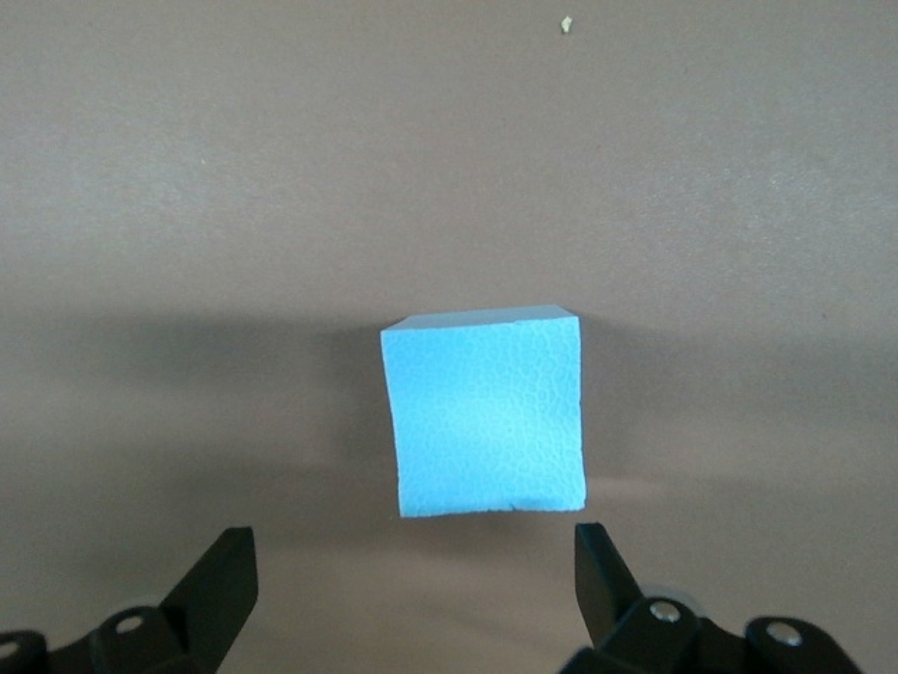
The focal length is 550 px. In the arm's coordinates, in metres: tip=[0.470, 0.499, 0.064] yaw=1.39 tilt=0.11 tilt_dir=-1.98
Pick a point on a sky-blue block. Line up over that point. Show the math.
Sky-blue block: at (481, 382)
Where the gripper would land: (440, 469)
Error right in the image: about 0.020 m
Error up in the image: about 0.047 m
Image right, in the arm's axes = (cos(yaw), sin(yaw)) = (cos(1.39), sin(1.39)) = (0.180, 0.984)
Image up, in the arm's axes = (-sin(yaw), cos(yaw)) = (-0.984, 0.180)
Move = error right * image right + error up * image up = 0.020 * (0.180, 0.984) + 0.047 * (-0.984, 0.180) = (-0.043, 0.028) m
Target = tip + move = (0.470, 0.499) + (-0.043, 0.028) = (0.427, 0.527) m
Distance to move = sqrt((-0.043)^2 + 0.028^2) = 0.051 m
Lined up to begin with (within 0.02 m)? 0.051 >= 0.02, so no
